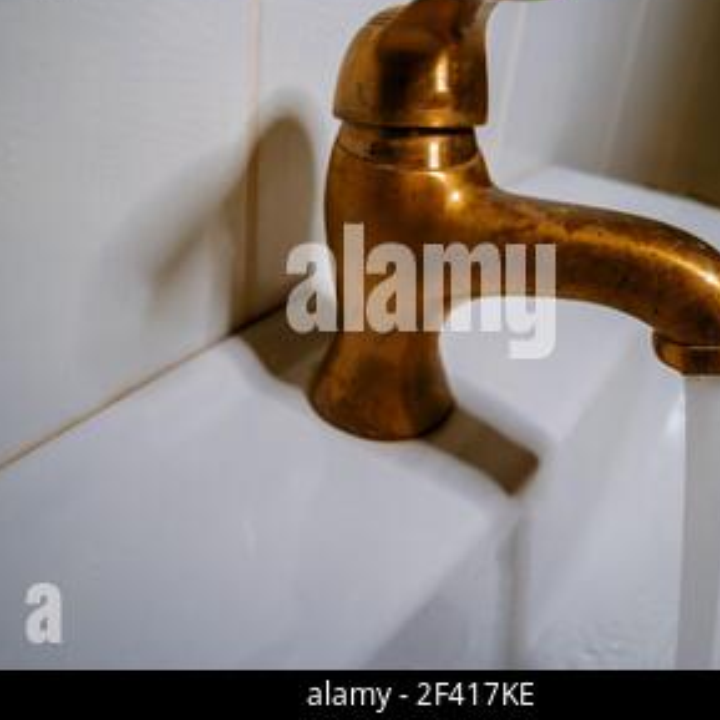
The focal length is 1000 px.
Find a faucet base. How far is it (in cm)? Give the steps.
Position in the image: (382, 384)
Edges: (312, 382), (449, 389)
Apparent span = sqrt((449 - 312)**2 + (389 - 382)**2) = 137 px
Physical span ~ 5.1 cm
Distance from the camera = focal length * physical span / apparent span = 1000 * 5.1 / 137 = 37.2 cm
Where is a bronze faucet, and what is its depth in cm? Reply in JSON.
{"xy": [457, 203], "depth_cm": 31.8}
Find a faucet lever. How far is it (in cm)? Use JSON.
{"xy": [432, 53], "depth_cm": 29.8}
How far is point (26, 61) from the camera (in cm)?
29.6
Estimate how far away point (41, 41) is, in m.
0.298
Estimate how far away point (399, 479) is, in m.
0.359
